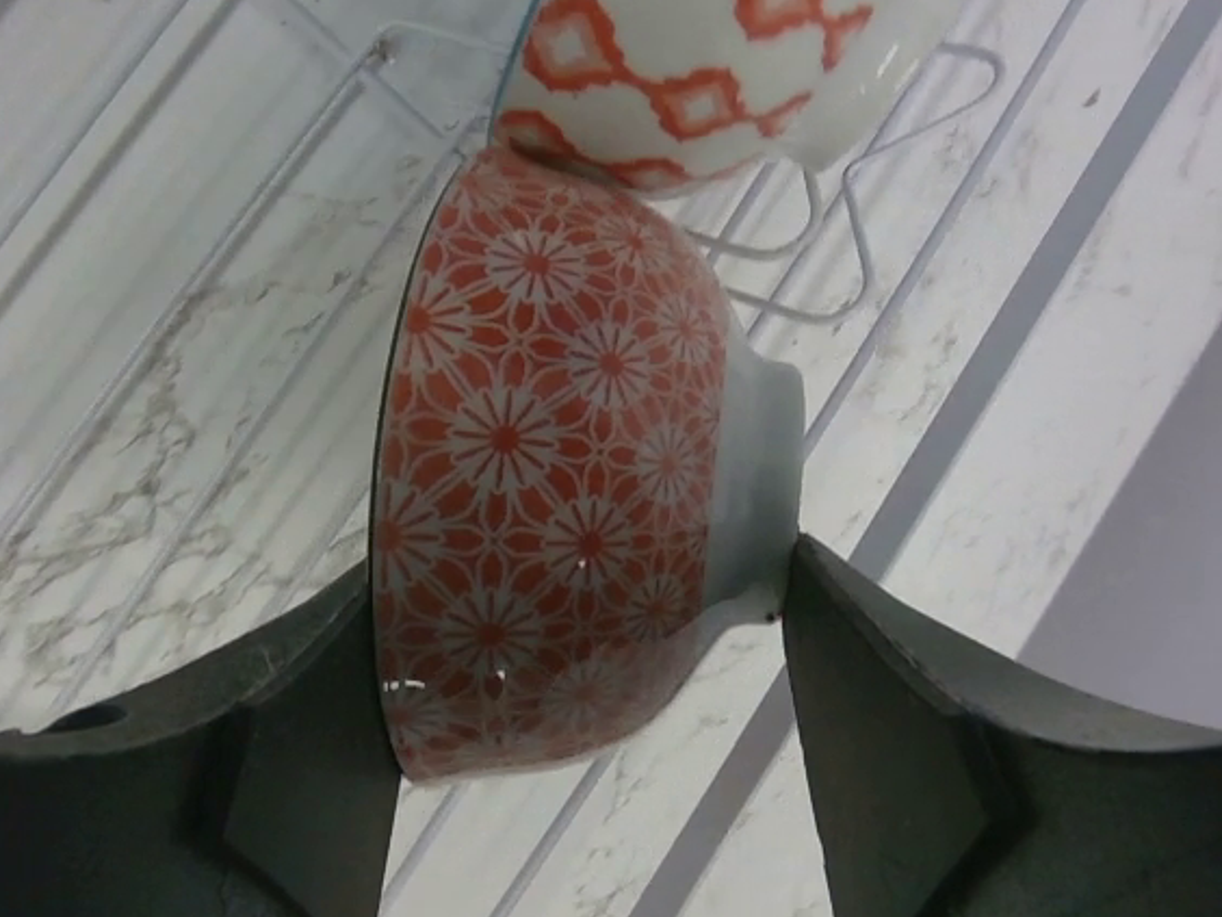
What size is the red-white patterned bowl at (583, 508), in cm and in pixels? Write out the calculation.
Physical size ~ 9.0 cm
Edges: (557, 761), (618, 192)
Size in the image = sqrt((618 - 557)**2 + (761 - 192)**2) = 572 px
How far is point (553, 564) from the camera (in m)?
0.108
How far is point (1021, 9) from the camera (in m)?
0.333
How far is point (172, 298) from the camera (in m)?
0.195
